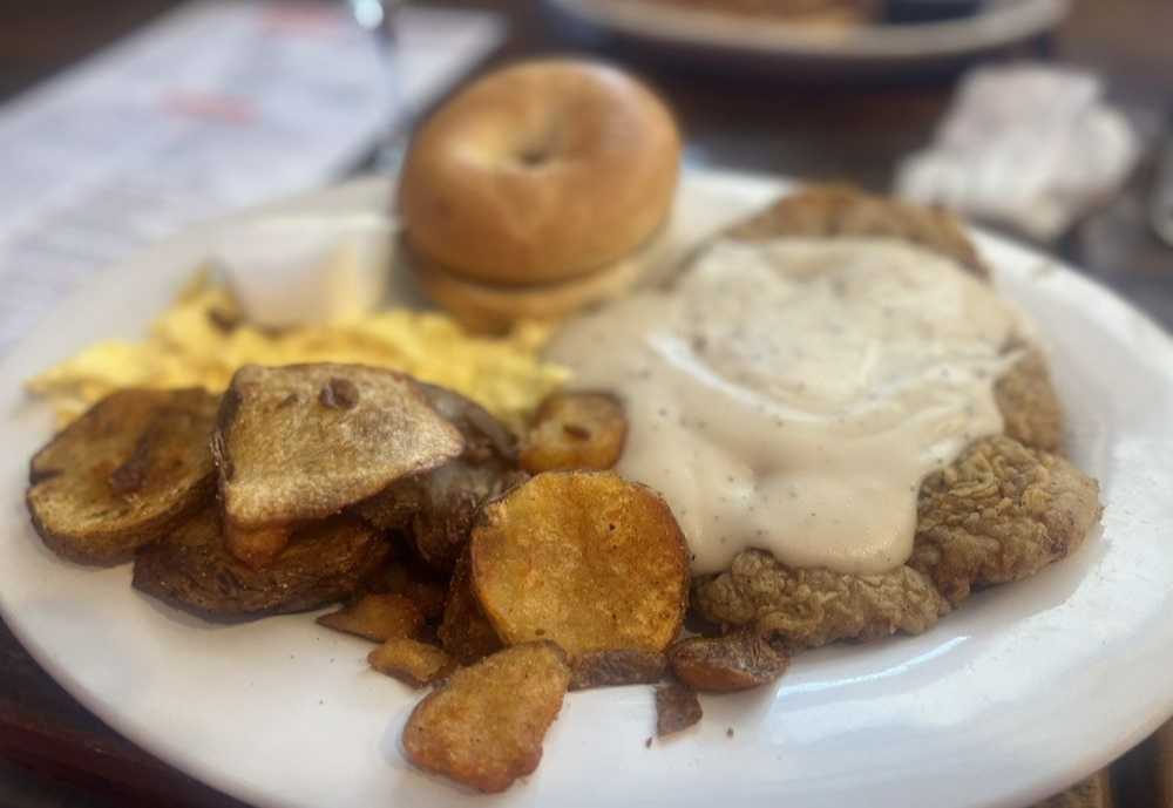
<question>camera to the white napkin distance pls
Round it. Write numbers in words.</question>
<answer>Sixty-six centimetres</answer>
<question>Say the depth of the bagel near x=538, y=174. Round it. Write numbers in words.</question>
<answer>Fifty-three centimetres</answer>
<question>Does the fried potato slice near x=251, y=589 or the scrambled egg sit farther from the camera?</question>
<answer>The scrambled egg</answer>
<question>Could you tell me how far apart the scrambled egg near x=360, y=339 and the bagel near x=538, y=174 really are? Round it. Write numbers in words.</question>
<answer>Eight centimetres</answer>
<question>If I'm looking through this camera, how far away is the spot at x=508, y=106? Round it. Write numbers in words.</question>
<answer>Fifty-seven centimetres</answer>
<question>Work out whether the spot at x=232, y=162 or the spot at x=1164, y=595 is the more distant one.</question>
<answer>The spot at x=232, y=162</answer>
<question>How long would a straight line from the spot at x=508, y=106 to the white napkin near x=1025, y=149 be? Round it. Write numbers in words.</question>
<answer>Twenty-three centimetres</answer>
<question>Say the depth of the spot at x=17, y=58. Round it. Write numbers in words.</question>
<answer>Eighty-four centimetres</answer>
